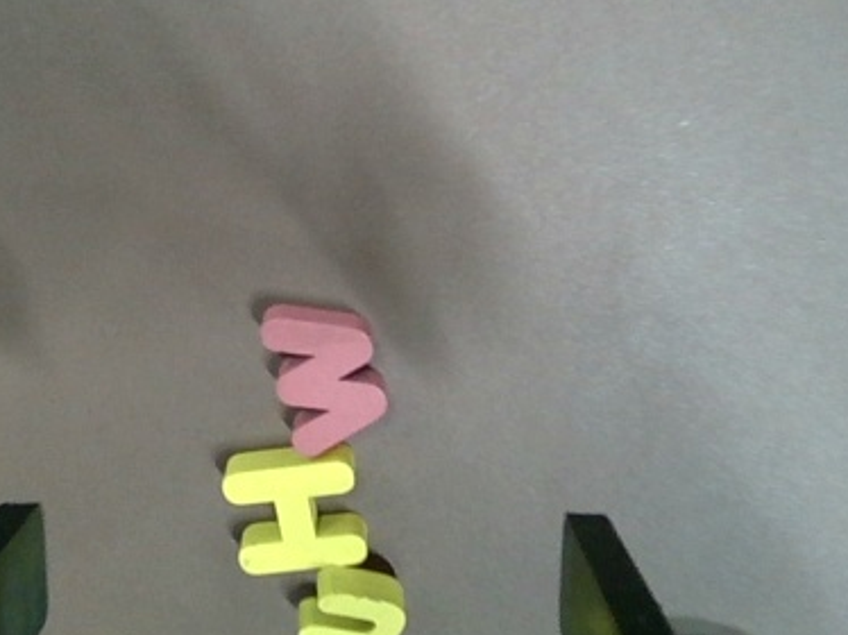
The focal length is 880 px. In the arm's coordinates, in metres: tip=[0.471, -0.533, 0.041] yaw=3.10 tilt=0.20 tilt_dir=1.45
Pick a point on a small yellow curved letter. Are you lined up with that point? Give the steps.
Small yellow curved letter: at (354, 604)
Spot straight below the gripper: (317, 448)
Gap right in the picture ≈ 0.008 m
Gap up in the picture ≈ -0.042 m
Picture right, in the arm's axes = (cos(yaw), sin(yaw)) = (cos(3.10), sin(3.10)) = (-0.999, 0.042)
Picture up, in the arm's axes = (-sin(yaw), cos(yaw)) = (-0.042, -0.999)
Move = gap right * picture right + gap up * picture up = 0.008 * (-0.999, 0.042) + (-0.042) * (-0.042, -0.999) = (-0.006, 0.042) m
Goal = tip + move = (0.471, -0.533) + (-0.006, 0.042) = (0.465, -0.491) m
Length of the move = sqrt((-0.006)^2 + 0.042^2) = 0.042 m
Lined up (within 0.02 m)? 0.042 >= 0.02, so no
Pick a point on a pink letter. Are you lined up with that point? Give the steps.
Pink letter: at (325, 379)
Spot straight below the gripper: (317, 448)
Gap right in the picture ≈ 0.002 m
Gap up in the picture ≈ 0.017 m
Picture right, in the arm's axes = (cos(yaw), sin(yaw)) = (cos(3.10), sin(3.10)) = (-0.999, 0.042)
Picture up, in the arm's axes = (-sin(yaw), cos(yaw)) = (-0.042, -0.999)
Move = gap right * picture right + gap up * picture up = 0.002 * (-0.999, 0.042) + 0.017 * (-0.042, -0.999) = (-0.003, -0.017) m
Goal = tip + move = (0.471, -0.533) + (-0.003, -0.017) = (0.468, -0.550) m
Length of the move = sqrt((-0.003)^2 + (-0.017)^2) = 0.017 m
Lined up (within 0.02 m)? 0.017 < 0.02, so yes
